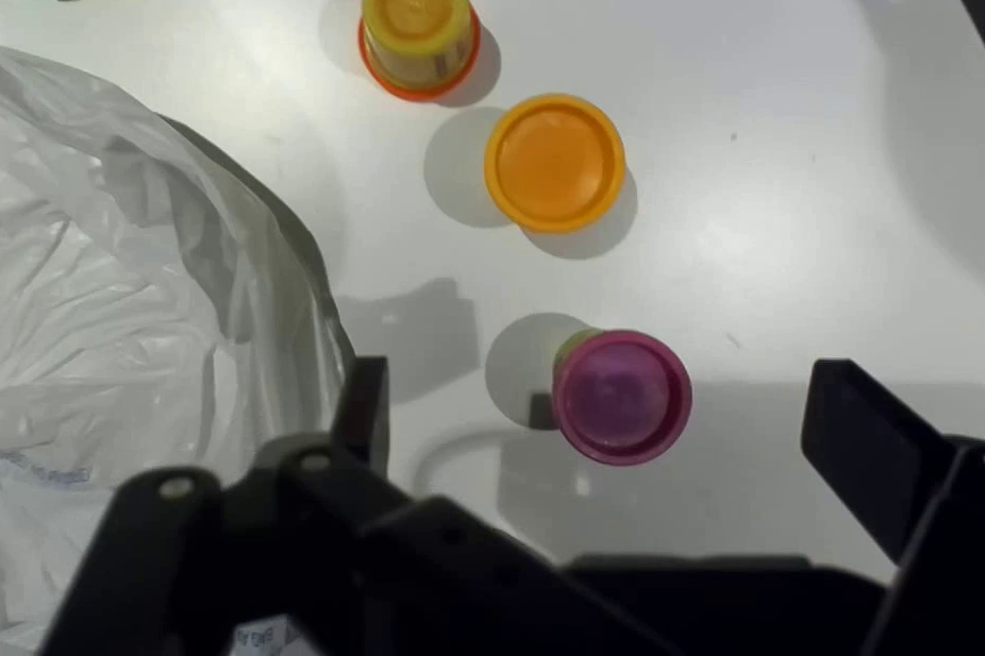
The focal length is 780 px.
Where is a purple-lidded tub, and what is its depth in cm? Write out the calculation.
Pixel: (623, 398)
Edges: (551, 398), (691, 398)
Size in pixels = 691 − 551 = 140 px
Physical size ≈ 4.9 cm
Depth = focal length × physical size / size in pixels = 780 × 4.9 / 140 = 27.3 cm
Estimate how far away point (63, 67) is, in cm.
29.2
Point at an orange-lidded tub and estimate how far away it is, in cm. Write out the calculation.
Pixel: (556, 164)
Edges: (484, 163), (625, 163)
Size in pixels = 625 − 484 = 141 px
Physical size ≈ 5.0 cm
Depth = focal length × physical size / size in pixels = 780 × 5.0 / 141 = 27.7 cm
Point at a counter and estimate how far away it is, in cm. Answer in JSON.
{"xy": [781, 262], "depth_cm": 33.8}
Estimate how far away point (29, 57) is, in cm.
28.8
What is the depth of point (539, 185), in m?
0.283
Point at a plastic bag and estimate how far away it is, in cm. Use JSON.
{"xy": [247, 262], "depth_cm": 28.0}
